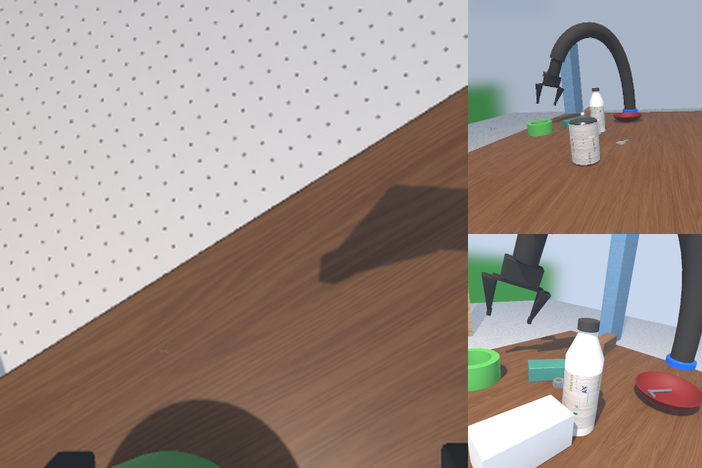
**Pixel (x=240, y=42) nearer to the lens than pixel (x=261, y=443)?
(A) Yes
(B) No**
B

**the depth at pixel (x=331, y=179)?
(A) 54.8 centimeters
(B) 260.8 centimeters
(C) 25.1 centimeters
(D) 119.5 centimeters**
C

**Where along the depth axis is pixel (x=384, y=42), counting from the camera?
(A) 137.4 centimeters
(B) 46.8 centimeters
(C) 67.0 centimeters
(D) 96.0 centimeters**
D

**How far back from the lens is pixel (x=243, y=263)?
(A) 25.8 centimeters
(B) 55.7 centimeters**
A

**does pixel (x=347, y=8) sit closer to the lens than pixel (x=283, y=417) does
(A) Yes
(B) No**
B

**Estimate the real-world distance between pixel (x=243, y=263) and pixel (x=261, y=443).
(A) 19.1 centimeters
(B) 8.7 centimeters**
B

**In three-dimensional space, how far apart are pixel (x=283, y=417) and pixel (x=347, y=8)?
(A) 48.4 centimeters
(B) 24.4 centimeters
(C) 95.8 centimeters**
C

